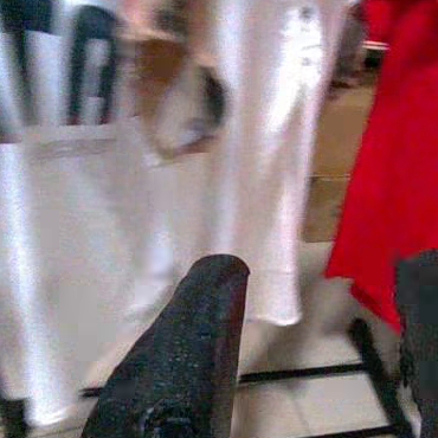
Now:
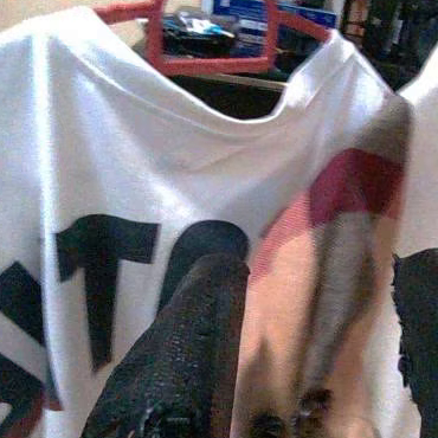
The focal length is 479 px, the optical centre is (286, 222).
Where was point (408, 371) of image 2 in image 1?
on the gripper
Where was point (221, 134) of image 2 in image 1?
out of view
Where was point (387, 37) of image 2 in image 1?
out of view
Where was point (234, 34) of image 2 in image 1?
out of view
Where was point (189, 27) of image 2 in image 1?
out of view
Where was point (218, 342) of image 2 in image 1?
on the gripper
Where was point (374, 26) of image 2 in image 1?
out of view
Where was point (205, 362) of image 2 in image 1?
on the gripper
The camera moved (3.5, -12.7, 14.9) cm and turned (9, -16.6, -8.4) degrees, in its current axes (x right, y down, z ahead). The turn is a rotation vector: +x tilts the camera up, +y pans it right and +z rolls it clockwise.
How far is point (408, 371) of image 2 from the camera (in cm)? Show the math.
Same point in image 1: it moves with the camera, so can't triangulate
Depth ≈ 8.8 cm
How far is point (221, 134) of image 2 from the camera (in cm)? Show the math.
Same point in image 1: out of view, so can't triangulate
Depth ≈ 26.4 cm
